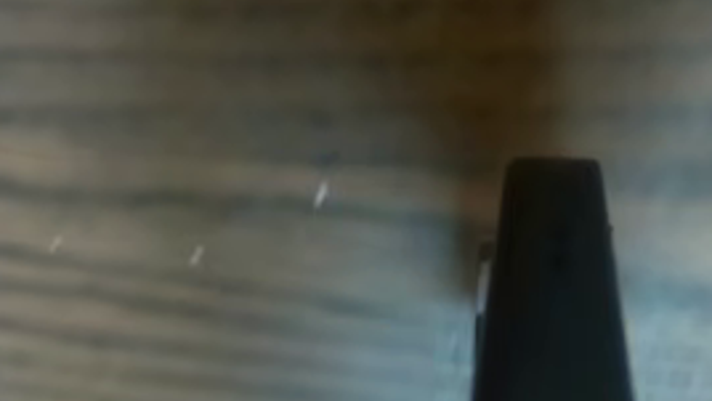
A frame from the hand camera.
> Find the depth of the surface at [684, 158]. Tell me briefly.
It's roughly 9.9 centimetres from the lens.
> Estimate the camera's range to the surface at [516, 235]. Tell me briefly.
The depth is 8.0 centimetres.
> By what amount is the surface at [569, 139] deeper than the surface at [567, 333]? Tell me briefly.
About 3.1 centimetres.
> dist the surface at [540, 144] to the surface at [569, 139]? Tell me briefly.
About 0.3 centimetres.
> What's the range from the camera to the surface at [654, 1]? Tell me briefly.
I'd say 9.2 centimetres.
